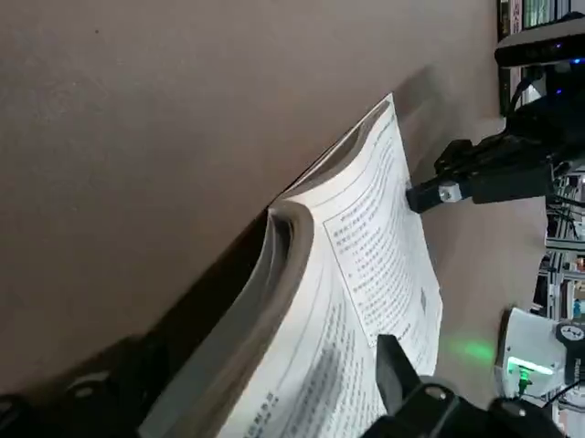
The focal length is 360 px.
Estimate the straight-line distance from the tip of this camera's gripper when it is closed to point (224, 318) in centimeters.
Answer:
3.1

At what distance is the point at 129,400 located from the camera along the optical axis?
4.26 inches

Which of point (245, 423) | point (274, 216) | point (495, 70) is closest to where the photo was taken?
point (245, 423)

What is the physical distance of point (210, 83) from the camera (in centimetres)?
16.8

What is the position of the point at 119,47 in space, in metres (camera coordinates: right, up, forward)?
(-0.067, 0.068, 0.136)

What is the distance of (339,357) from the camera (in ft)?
0.626

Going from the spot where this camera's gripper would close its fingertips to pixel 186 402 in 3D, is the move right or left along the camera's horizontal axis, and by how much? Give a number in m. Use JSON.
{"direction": "left", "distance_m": 0.035}

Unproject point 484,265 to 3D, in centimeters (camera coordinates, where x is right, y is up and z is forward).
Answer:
(33.0, -7.3, 61.0)

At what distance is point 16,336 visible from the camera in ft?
0.382

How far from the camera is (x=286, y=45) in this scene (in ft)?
0.673

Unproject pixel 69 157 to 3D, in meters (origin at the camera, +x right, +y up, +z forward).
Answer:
(-0.080, 0.024, 0.125)

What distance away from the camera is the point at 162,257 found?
154 millimetres

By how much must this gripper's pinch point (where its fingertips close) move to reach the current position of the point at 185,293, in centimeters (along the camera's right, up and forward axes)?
(-4.2, 1.9, 0.7)

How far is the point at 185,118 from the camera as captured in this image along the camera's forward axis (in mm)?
159

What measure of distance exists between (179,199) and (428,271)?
0.962 feet

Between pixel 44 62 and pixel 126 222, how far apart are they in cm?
6.1

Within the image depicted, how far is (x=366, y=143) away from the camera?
24.1 centimetres

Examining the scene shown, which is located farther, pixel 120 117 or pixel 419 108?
pixel 419 108

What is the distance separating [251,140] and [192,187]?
45 mm

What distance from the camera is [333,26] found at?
0.785 feet

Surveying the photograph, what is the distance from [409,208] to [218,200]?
215mm

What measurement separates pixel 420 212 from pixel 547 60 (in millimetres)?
169

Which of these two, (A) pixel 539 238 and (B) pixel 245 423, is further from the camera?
(A) pixel 539 238

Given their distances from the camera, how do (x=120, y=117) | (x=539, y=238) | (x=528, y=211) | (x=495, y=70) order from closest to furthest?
(x=120, y=117) < (x=495, y=70) < (x=528, y=211) < (x=539, y=238)

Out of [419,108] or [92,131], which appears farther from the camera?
[419,108]

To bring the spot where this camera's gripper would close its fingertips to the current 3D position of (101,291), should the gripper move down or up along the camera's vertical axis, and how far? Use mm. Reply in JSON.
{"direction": "up", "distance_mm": 24}

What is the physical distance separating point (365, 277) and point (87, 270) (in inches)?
6.72
